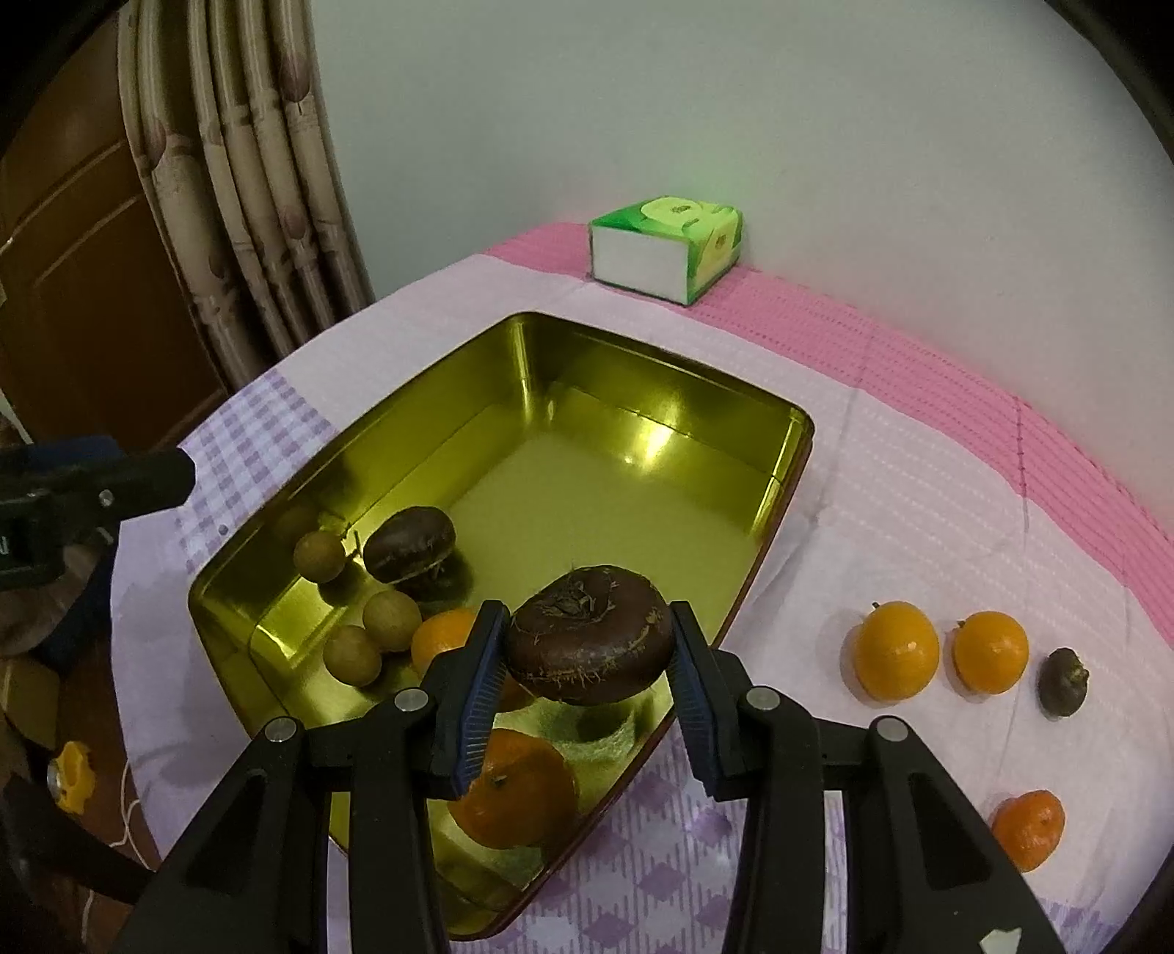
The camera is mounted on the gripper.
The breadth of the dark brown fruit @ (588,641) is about 3.9 centimetres.
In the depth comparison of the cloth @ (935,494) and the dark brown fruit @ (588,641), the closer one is the dark brown fruit.
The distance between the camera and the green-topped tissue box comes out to 30.5 centimetres.
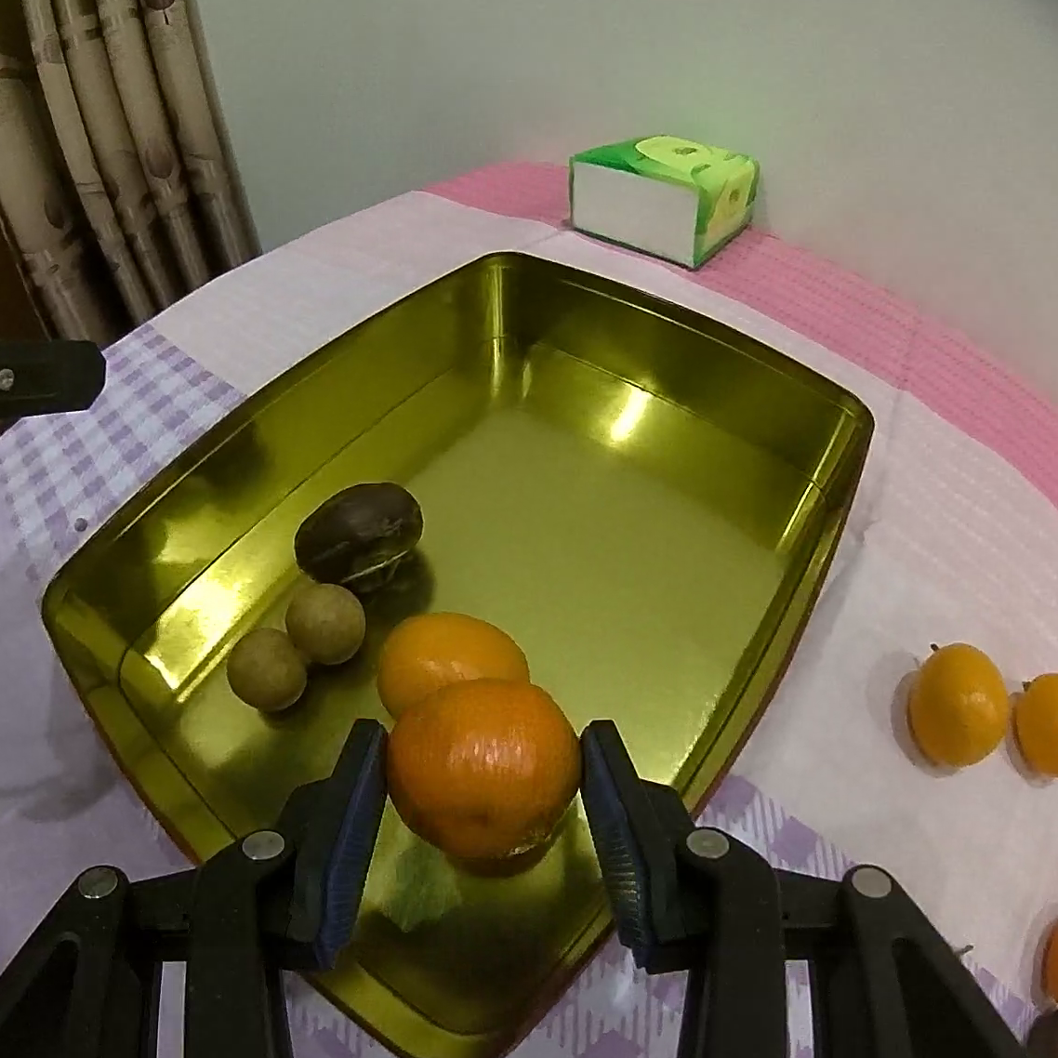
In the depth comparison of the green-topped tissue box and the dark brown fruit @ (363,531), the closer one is the dark brown fruit.
